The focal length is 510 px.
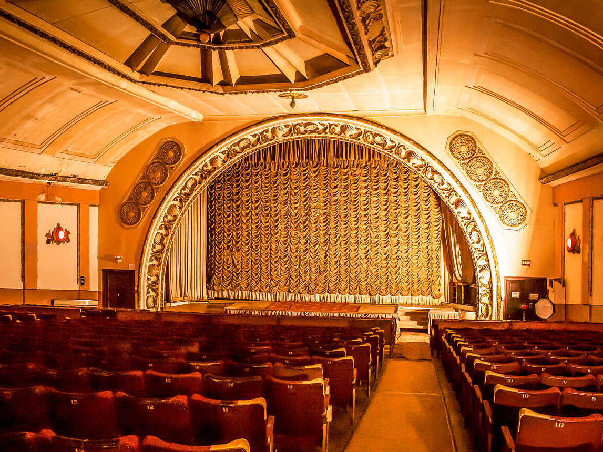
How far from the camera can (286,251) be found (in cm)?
1718

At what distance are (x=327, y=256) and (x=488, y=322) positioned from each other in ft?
24.4

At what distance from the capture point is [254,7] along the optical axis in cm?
735

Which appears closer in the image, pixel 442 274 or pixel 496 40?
pixel 496 40

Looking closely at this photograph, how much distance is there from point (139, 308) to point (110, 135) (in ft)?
15.4

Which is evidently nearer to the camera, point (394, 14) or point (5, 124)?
point (394, 14)

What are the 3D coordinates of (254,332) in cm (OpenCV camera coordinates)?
(-63, 144, 688)

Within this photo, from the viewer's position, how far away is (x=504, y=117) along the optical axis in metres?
11.1

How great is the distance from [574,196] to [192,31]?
8.24 m

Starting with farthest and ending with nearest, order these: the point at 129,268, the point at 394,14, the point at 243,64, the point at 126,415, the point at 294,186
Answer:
1. the point at 294,186
2. the point at 129,268
3. the point at 243,64
4. the point at 394,14
5. the point at 126,415

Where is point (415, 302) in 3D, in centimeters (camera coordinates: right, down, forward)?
(351, 238, 1583)

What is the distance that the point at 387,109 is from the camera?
12.5m

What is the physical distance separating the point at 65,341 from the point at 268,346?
204 centimetres

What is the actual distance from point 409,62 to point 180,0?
424cm

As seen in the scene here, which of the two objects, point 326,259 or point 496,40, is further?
point 326,259

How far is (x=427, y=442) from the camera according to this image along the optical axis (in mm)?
4073

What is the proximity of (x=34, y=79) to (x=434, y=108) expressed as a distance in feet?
27.8

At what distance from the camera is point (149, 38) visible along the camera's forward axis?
8.83 metres

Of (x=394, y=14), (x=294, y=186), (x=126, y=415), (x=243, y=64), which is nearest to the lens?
(x=126, y=415)

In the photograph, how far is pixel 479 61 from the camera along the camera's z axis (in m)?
8.56

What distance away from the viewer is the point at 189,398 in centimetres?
289

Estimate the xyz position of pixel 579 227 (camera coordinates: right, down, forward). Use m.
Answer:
(5.73, 0.03, 10.55)

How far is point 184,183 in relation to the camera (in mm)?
14076
